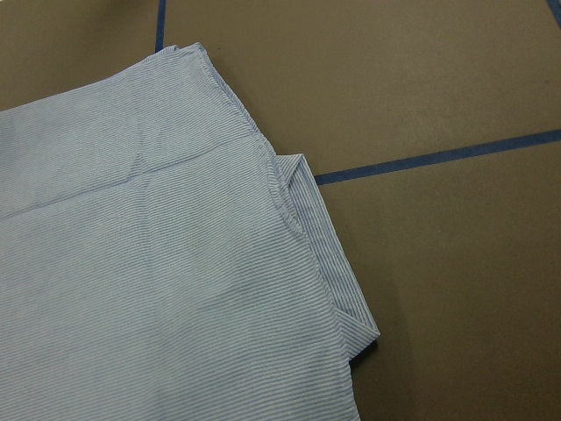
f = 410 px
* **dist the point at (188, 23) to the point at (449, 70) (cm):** 29.8
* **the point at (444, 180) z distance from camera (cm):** 32.1
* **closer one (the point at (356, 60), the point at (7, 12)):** point at (356, 60)
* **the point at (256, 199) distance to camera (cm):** 33.3
